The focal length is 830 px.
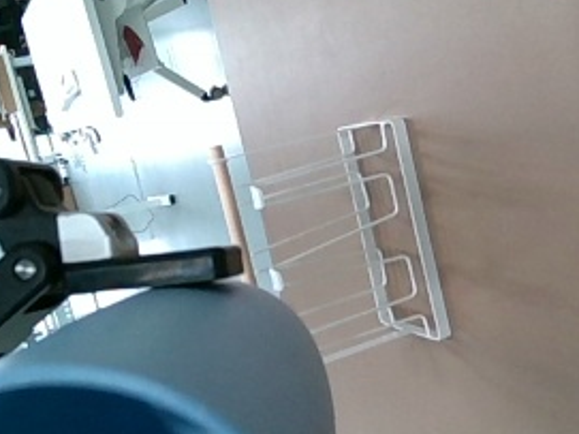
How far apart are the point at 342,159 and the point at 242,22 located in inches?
13.06

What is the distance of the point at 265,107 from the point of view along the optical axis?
3.870ft

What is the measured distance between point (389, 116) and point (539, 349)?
0.924 feet

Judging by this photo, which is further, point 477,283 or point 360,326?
point 360,326

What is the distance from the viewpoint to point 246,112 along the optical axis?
1266 millimetres

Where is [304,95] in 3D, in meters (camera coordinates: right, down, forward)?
(0.021, -0.151, 1.032)

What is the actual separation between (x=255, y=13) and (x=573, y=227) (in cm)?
63.4

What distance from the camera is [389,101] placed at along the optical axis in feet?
2.718

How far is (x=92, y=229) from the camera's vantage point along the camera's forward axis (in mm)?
243

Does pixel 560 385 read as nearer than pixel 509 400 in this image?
Yes

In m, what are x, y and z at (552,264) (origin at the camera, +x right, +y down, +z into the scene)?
(0.212, 0.038, 0.649)

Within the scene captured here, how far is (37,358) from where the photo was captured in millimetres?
136

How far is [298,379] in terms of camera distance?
167 millimetres

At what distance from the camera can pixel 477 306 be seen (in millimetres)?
776

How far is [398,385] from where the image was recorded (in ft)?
3.311

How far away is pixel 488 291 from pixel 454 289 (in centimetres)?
6.5

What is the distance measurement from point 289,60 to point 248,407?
3.079 feet

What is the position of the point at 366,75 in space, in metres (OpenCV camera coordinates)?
(0.082, -0.147, 0.860)

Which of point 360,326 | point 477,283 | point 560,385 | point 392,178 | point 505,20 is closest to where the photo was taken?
point 505,20

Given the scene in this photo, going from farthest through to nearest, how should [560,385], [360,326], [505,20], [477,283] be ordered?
[360,326], [477,283], [560,385], [505,20]

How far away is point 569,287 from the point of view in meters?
0.637

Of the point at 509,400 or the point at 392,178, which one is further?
the point at 392,178

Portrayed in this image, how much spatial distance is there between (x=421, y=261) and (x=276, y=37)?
15.68 inches
